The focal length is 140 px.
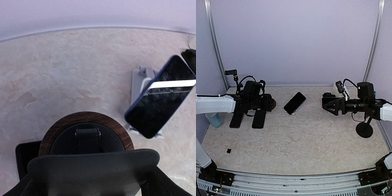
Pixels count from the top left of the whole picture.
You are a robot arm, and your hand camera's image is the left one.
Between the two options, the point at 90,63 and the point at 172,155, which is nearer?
the point at 172,155

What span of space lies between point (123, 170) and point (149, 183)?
0.81 inches

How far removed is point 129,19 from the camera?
416 millimetres

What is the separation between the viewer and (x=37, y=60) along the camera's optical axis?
29.5cm

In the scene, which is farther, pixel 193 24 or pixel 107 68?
pixel 193 24

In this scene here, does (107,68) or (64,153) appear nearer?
(64,153)

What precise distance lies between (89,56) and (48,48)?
0.328 feet

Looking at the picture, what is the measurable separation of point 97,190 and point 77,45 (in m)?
0.322

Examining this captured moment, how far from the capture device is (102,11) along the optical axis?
14.51 inches

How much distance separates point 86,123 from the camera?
13.0 cm

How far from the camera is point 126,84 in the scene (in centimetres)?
30.0

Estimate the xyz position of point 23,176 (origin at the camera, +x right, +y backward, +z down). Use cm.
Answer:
(-11.4, -17.8, 12.2)

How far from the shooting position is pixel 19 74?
0.272 meters

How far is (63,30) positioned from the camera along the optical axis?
371 mm

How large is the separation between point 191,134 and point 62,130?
0.281 m

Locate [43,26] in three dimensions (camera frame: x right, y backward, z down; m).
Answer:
(-0.153, -0.359, -0.205)

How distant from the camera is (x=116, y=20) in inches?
16.10

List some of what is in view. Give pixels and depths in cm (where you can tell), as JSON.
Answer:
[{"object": "round wood-rimmed disc", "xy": [85, 135], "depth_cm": 11.5}, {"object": "small white phone stand", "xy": [139, 79]}]
